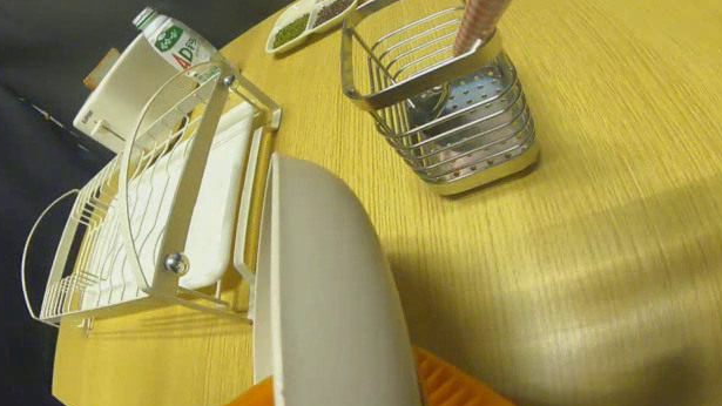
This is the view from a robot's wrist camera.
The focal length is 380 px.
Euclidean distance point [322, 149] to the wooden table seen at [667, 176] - 25.9 centimetres.
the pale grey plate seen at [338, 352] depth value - 7.7 centimetres.
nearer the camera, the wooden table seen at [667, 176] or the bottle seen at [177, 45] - The wooden table.
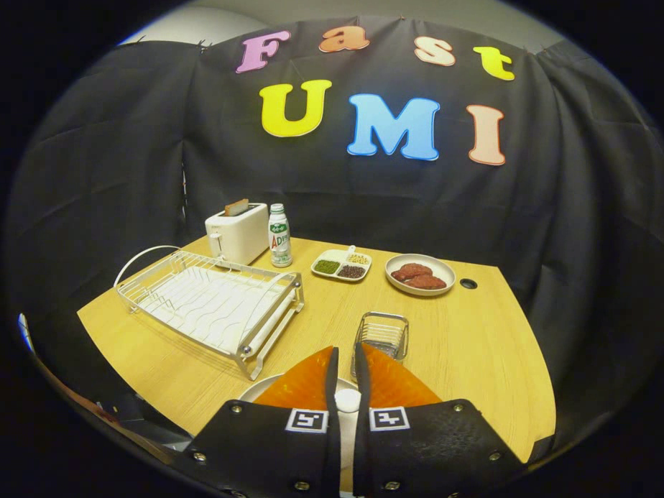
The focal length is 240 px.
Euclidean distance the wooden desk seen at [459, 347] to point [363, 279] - 32.5 centimetres.
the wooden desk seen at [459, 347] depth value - 36.1 centimetres.
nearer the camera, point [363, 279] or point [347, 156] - Point [363, 279].
